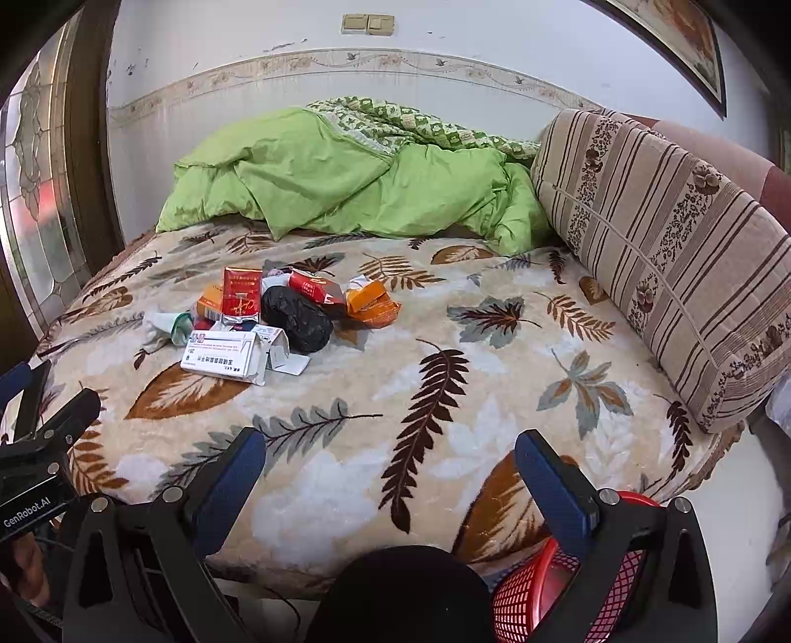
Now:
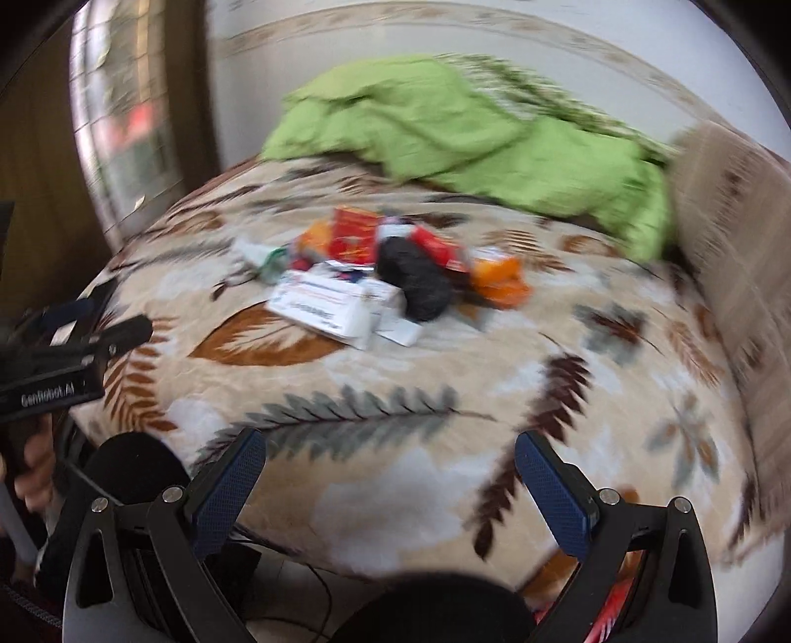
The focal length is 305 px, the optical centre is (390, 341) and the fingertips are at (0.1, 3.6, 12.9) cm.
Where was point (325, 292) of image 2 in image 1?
[224, 343]
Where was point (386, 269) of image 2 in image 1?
[270, 315]
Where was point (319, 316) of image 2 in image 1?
[223, 364]
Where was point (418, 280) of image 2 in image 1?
[298, 318]
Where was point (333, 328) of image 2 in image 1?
[235, 371]
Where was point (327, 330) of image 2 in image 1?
[230, 374]
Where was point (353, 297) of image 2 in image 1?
[247, 343]
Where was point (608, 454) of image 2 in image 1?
[498, 421]
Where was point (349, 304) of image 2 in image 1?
[245, 350]
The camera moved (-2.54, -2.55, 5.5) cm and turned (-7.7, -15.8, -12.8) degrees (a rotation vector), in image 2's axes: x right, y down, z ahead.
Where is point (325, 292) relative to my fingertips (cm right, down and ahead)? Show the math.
Match in image 1: (224, 343)
Lens distortion: too large to triangulate
Estimated depth ≈ 28.7 cm
Right of the camera ≈ -6.3 cm
Down from the camera ≈ -4.7 cm
Offset = (right, down, depth) - fingertips = (-6.3, -4.7, 28.7) - (0.1, 3.6, 12.9) = (-6.4, -8.3, 15.8) cm
Between the fingers? no
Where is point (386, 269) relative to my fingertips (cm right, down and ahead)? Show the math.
Match in image 1: (270, 315)
Lens distortion: too large to triangulate
Estimated depth ≈ 31.5 cm
Right of the camera ≈ -0.3 cm
Down from the camera ≈ -7.6 cm
Offset = (right, down, depth) - fingertips = (-0.3, -7.6, 31.5) - (0.1, 3.6, 12.9) = (-0.4, -11.2, 18.6) cm
Between the fingers? no
